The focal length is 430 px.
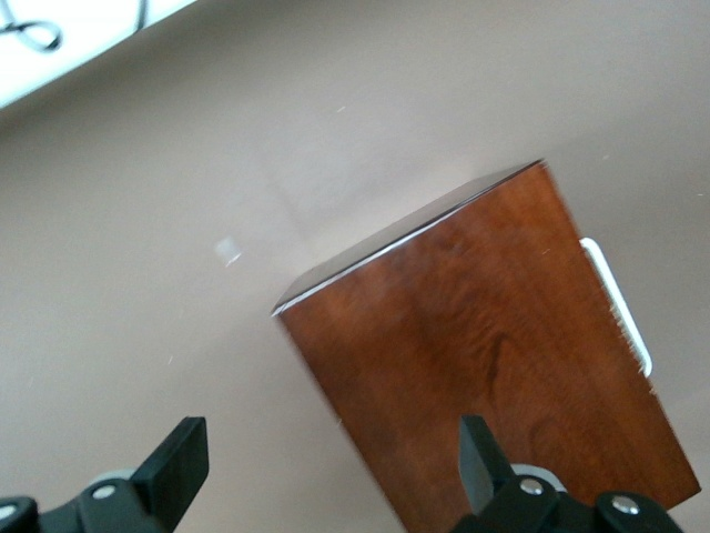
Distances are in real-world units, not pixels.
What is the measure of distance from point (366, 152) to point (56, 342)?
47.5 cm

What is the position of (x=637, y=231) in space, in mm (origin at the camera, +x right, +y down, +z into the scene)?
(378, -54, 578)

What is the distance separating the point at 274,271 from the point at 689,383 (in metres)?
0.602

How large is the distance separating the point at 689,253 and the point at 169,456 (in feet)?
2.268

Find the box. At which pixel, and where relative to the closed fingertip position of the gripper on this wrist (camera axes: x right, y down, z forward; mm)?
(489,356), offset (123, 11, 205)

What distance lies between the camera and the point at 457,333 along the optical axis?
36.6 cm

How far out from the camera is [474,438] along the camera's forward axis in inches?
5.35

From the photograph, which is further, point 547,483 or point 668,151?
point 668,151

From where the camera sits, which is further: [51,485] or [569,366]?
[51,485]

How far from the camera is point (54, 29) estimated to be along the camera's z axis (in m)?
0.469

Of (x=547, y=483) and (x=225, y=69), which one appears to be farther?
(x=225, y=69)

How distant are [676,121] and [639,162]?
0.071 m

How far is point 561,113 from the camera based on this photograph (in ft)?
1.827

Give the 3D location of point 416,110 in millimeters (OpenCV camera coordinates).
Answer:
(74, -206, 548)

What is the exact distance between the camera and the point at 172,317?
56.2 cm

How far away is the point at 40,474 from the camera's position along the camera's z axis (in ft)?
1.889

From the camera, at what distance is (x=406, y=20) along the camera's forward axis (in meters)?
0.537

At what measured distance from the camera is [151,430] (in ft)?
1.892
